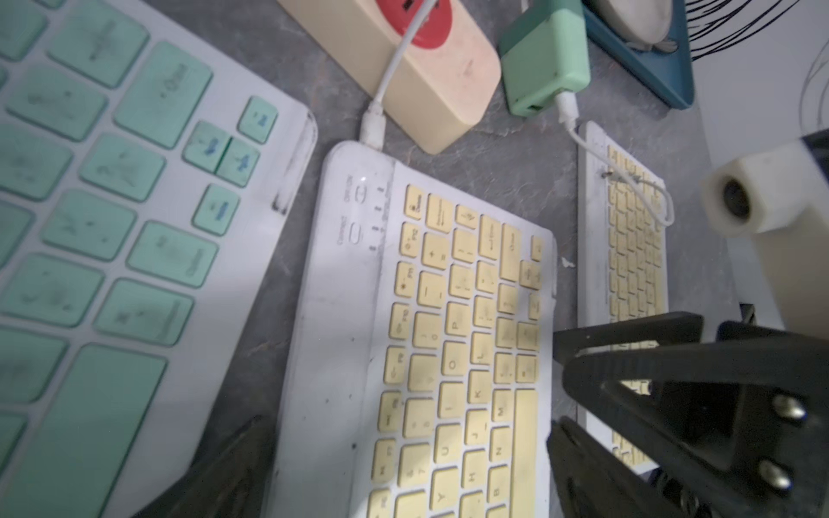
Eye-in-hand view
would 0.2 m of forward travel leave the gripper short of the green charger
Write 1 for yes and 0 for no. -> 0
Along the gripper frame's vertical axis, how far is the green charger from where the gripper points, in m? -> 0.115 m up
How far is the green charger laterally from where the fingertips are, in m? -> 0.070 m right
